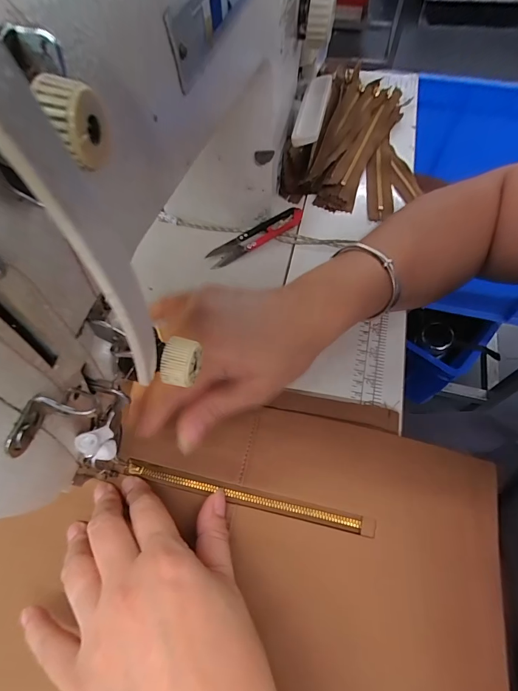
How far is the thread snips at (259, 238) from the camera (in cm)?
34.6
